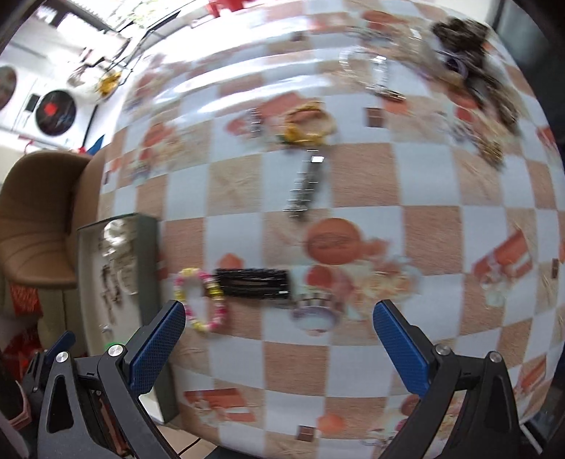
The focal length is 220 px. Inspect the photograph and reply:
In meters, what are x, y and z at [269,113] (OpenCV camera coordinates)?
(-0.014, -0.132, 0.229)

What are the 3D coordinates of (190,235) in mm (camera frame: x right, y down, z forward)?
(-105, 6, 240)

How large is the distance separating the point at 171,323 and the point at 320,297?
0.455ft

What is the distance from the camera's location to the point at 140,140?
290 mm

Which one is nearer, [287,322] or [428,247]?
[428,247]

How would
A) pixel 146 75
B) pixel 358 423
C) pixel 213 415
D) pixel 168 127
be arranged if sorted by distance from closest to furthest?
pixel 358 423
pixel 213 415
pixel 168 127
pixel 146 75

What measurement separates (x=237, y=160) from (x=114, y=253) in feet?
0.589

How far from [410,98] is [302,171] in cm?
15.4

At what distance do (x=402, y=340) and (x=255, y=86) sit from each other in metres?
0.291

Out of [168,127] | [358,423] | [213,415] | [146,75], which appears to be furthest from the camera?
[146,75]

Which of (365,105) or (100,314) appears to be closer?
(365,105)

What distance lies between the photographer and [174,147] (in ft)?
0.867

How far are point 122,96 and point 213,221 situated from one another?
2.038 meters

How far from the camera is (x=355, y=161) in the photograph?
199 mm

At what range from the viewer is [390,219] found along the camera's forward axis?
0.185 m

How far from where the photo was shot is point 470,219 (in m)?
0.161

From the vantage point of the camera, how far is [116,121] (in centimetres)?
32.8

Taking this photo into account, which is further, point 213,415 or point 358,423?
point 213,415

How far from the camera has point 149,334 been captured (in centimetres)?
7.2

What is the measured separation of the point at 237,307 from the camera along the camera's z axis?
0.705 feet

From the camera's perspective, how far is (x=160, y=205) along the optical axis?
259 mm

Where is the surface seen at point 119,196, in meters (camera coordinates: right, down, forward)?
(-0.262, -0.056, 0.290)

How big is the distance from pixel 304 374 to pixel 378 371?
0.241ft
